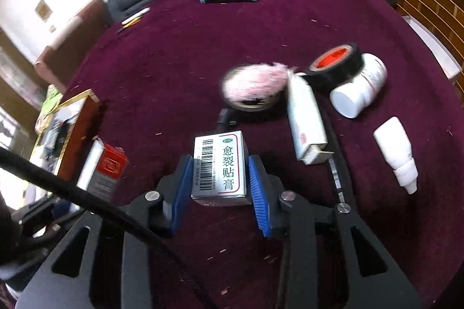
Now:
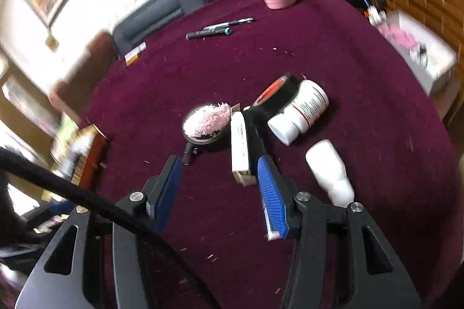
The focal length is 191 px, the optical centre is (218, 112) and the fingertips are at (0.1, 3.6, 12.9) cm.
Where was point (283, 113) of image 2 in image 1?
[352, 83]
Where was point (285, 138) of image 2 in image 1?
[353, 109]
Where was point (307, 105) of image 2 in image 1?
[374, 77]
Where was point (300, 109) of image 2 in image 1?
[369, 80]
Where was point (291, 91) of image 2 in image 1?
[357, 62]
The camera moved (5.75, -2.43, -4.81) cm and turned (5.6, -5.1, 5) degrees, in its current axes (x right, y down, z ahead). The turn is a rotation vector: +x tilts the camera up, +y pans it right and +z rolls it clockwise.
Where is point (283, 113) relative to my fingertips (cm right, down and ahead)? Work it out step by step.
In image 1: (352, 83)
Lens distortion: too large to triangulate
Estimated depth ≈ 17.0 cm
Right of the camera ≈ 6.0 cm
Down from the camera ≈ 0.1 cm
Offset = (right, down, depth) - fingertips = (6.0, 0.1, 17.0) - (0.1, 3.6, 12.9) = (5.9, -3.5, 4.1) cm
Between the fingers? no
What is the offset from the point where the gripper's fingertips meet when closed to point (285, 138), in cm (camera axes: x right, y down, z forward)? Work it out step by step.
In image 1: (353, 109)
Lens distortion: too large to triangulate
Estimated depth ≈ 16.7 cm
Right of the camera ≈ 6.1 cm
Down from the camera ≈ 2.4 cm
Offset = (right, down, depth) - fingertips = (6.1, 2.4, 16.7) - (0.1, 3.6, 12.9) = (6.0, -1.2, 3.8) cm
Between the fingers? no
